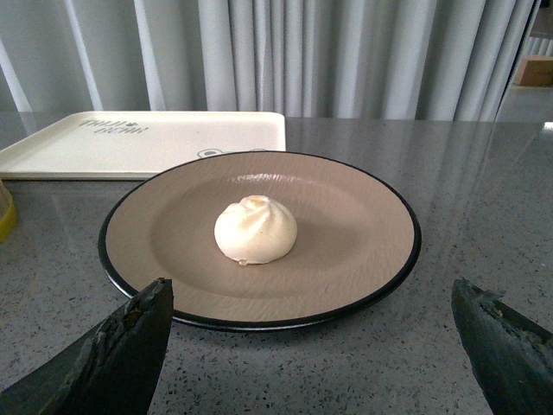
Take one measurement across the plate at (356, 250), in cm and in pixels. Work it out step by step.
Real span ~ 20.4 cm
Edge pixels: (98, 241), (420, 241)
Span in the image = 420 - 98 = 322 px
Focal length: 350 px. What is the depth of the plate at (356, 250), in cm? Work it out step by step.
Depth = focal length * real span / span in the image = 350 * 20.4 / 322 = 22.2 cm
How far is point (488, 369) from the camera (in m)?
0.083
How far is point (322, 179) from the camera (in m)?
0.319
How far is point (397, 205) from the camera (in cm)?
26.1
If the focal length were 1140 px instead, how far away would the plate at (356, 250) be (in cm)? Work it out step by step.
Depth = focal length * real span / span in the image = 1140 * 20.4 / 322 = 72.2 cm
